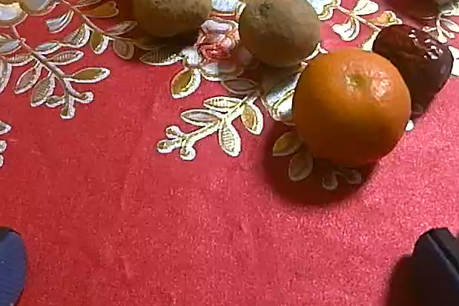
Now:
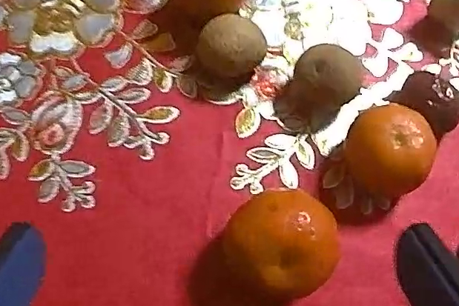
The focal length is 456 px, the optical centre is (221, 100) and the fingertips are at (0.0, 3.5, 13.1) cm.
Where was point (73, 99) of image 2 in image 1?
[5, 62]
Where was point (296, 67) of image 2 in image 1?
[241, 19]
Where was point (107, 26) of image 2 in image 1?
out of view
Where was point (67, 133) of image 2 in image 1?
out of view
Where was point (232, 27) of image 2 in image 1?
out of view
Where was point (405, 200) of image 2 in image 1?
[382, 172]
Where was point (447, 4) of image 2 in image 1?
out of view
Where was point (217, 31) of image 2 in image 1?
out of view
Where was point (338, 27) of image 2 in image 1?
out of view
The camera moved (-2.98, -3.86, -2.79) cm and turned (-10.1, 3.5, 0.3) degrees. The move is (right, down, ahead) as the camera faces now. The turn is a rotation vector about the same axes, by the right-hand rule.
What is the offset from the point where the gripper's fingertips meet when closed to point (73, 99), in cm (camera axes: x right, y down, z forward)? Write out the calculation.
In image 1: (5, 62)
Lens distortion: large, but it mostly cancels out here
Corrected for the turn = (5, 62) rotated by (10.1, -3.5, -0.3) degrees = (-38, -22)
Disparity in y = -22 - 99 = -121 px
Pixels from centre = -22 - 100 = -122 px
Depth = (focal length × move down - pixels from centre × move ahead) / disparity = (456 × (-3.86) - (-122) × (-2.79)) / (-121) = (-1760.16 - 340.38) / (-121) = -2100.54 / (-121) = 17.4 cm
Right of the camera ≈ -5.9 cm
Down from the camera ≈ 0.0 cm
Offset = (right, down, depth) - fingertips = (-5.9, 0.0, 17.4) - (0.0, 3.5, 13.1) = (-5.9, -3.5, 4.3) cm
Is that point where the fingertips would close? no
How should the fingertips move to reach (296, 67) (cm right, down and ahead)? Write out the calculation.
In image 1: (241, 19)
Lens distortion: small
Corrected for the turn = (241, 19) rotated by (10.1, -3.5, -0.3) degrees = (213, -67)
Disparity in y = -67 - 67 = -134 px
Pixels from centre = -67 - 100 = -167 px
Depth = (focal length × move down - pixels from centre × move ahead) / disparity = (456 × (-3.86) - (-167) × (-2.79)) / (-134) = (-1760.16 - 465.93) / (-134) = -2226.09 / (-134) = 16.6 cm
Right of the camera = (x - centre x) × depth / focal length = (296 - 221) × 16.6 / 456 = 2.7 cm
Down from the camera = (y - centre y) × depth / focal length = (67 - 100) × 16.6 / 456 = -1.2 cm
Offset = (right, down, depth) - fingertips = (2.7, -1.2, 16.6) - (0.0, 3.5, 13.1) = (2.7, -4.7, 3.5) cm
Is that point where the fingertips would close? no
